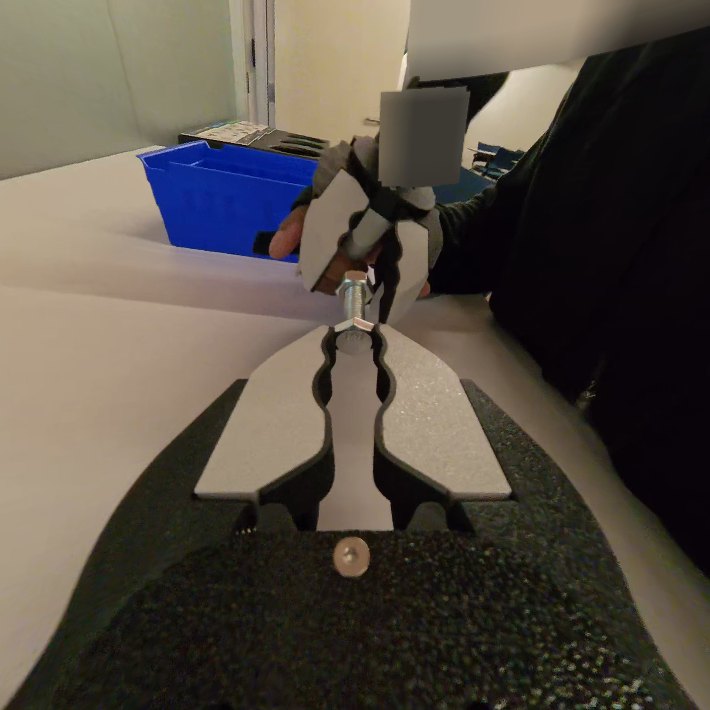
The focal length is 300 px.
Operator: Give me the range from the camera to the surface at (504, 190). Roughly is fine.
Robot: 37 centimetres.
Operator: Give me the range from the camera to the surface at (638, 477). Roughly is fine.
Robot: 21 centimetres.
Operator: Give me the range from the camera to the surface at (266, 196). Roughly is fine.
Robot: 35 centimetres.
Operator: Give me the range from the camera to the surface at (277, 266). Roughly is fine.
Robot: 40 centimetres.
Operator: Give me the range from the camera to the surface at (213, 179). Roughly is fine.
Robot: 34 centimetres.
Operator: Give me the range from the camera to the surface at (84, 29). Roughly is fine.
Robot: 61 centimetres.
